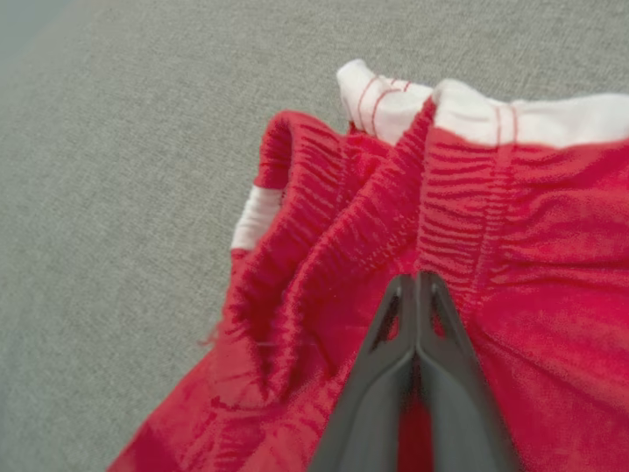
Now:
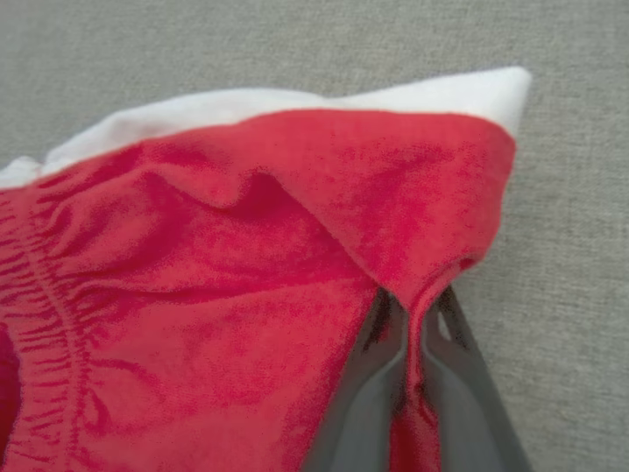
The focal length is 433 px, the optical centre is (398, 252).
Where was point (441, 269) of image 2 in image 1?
moved
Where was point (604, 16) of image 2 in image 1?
out of view
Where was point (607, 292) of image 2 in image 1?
out of view
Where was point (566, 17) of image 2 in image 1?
out of view
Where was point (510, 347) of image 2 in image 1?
out of view
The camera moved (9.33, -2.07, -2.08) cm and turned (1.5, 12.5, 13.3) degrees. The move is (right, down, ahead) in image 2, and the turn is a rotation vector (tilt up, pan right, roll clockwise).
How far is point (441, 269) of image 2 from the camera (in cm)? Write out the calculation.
In image 1: it moved, so can't triangulate
Estimated depth ≈ 9.3 cm
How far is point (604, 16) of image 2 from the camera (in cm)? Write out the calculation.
In image 1: out of view, so can't triangulate
Estimated depth ≈ 16.0 cm
